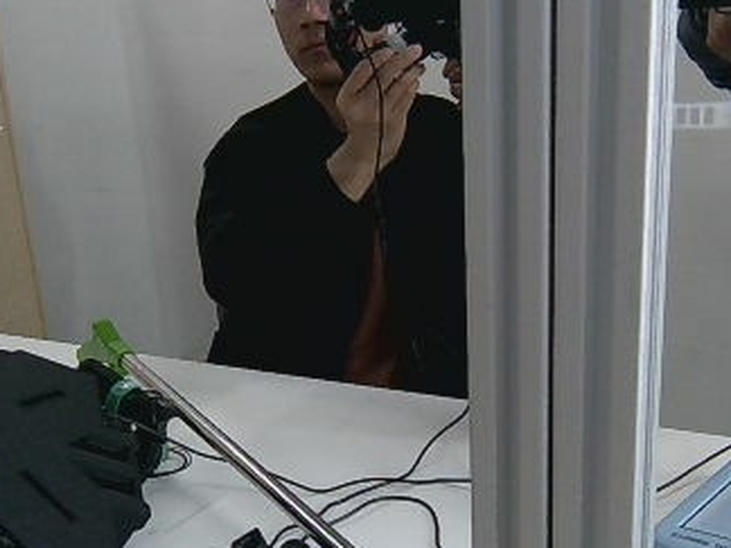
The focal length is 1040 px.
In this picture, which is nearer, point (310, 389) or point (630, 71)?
point (630, 71)

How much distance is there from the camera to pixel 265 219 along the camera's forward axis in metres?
1.388

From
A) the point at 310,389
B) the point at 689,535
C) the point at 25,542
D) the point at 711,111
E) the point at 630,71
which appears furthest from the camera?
the point at 310,389

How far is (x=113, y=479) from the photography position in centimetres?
82.1

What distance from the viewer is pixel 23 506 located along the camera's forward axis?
28.65 inches

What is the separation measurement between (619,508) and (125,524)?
52.1 centimetres

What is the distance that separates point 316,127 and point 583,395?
1047 millimetres

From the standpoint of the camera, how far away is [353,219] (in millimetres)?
1349

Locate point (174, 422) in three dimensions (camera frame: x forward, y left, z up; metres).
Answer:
(1.199, 0.222, -0.173)

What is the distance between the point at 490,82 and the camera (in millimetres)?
343

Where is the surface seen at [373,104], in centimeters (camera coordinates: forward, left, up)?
(123.6, -0.9, 19.5)

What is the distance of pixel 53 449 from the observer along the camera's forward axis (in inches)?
31.51

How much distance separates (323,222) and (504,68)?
1.020 meters

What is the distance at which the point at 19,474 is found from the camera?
0.755m

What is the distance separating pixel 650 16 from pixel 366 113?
3.067ft

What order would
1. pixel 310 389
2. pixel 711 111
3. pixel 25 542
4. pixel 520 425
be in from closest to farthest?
pixel 711 111, pixel 520 425, pixel 25 542, pixel 310 389

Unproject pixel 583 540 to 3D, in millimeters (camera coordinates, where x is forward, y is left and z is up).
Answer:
(368, -78, -95)

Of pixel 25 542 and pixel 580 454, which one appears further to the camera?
pixel 25 542

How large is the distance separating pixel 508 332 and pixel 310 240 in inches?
39.84

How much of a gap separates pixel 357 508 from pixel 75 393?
0.285 m

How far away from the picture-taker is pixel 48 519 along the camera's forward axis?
732mm

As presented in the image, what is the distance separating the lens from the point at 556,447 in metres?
0.365
